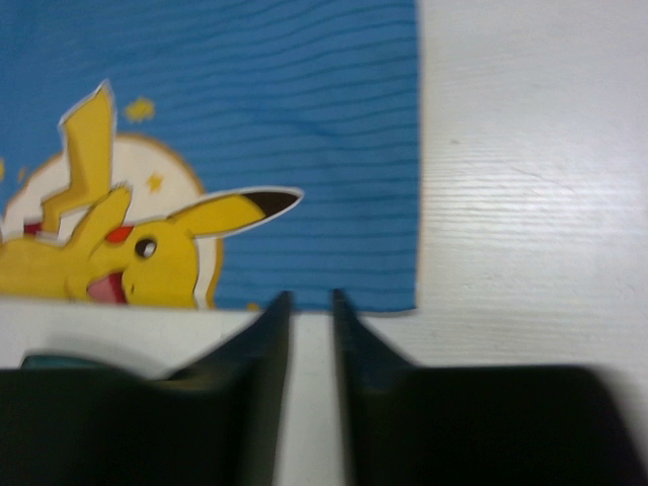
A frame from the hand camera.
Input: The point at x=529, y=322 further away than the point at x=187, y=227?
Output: no
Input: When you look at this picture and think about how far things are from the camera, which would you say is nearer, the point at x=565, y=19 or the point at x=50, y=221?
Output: the point at x=565, y=19
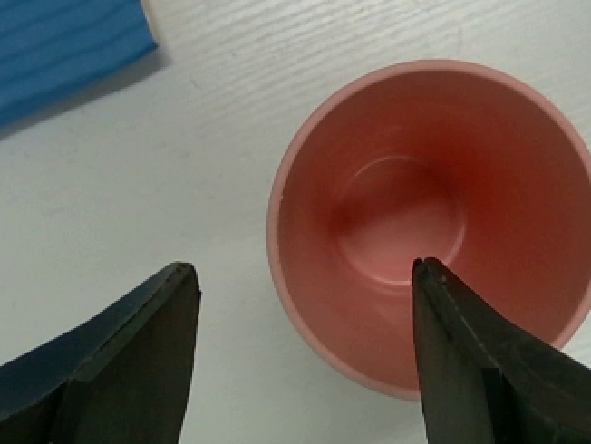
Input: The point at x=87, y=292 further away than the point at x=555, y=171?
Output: yes
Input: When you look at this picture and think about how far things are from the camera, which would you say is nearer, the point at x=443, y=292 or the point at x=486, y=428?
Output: the point at x=486, y=428
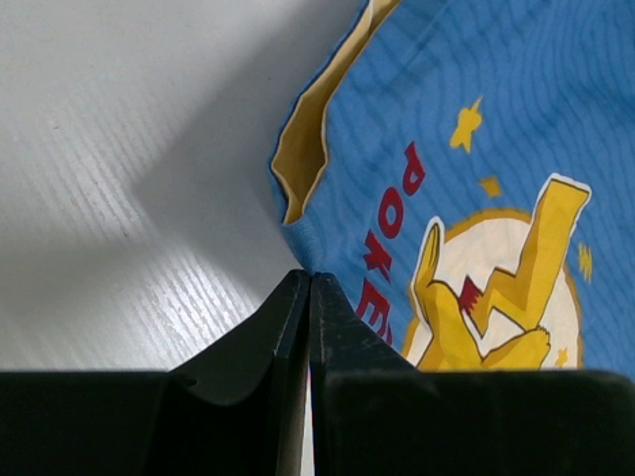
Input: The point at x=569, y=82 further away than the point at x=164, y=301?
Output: yes
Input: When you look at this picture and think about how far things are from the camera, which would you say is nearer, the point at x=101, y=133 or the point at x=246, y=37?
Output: the point at x=101, y=133
